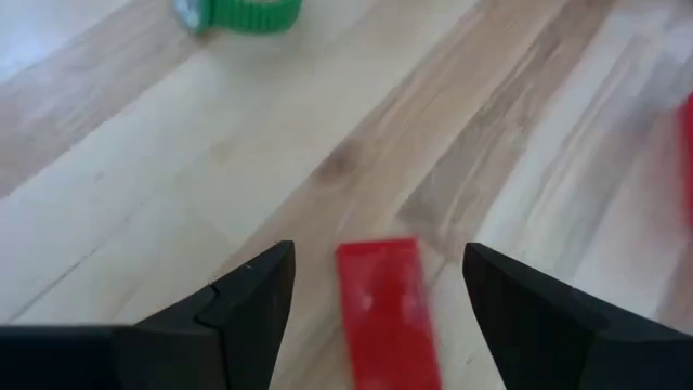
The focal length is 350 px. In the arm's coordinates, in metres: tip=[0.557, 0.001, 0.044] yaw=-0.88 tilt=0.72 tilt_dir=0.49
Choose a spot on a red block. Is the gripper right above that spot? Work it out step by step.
Red block: pixel (387, 309)
Where the gripper would land: (352, 275)
Gap right in the picture ≈ 0.016 m
Gap up in the picture ≈ -0.014 m
Picture right, in the arm's axes = (cos(yaw), sin(yaw)) = (cos(-0.88), sin(-0.88)) = (0.637, -0.771)
Picture up, in the arm's axes = (-sin(yaw), cos(yaw)) = (0.771, 0.637)
Move = gap right * picture right + gap up * picture up = 0.016 * (0.637, -0.771) + (-0.014) * (0.771, 0.637) = (-0.001, -0.021) m
Goal = tip + move = (0.557, 0.001) + (-0.001, -0.021) = (0.556, -0.020) m
Length of the move = sqrt((-0.001)^2 + (-0.021)^2) = 0.021 m
Lined up (within 0.02 m)? 0.021 >= 0.02, so no
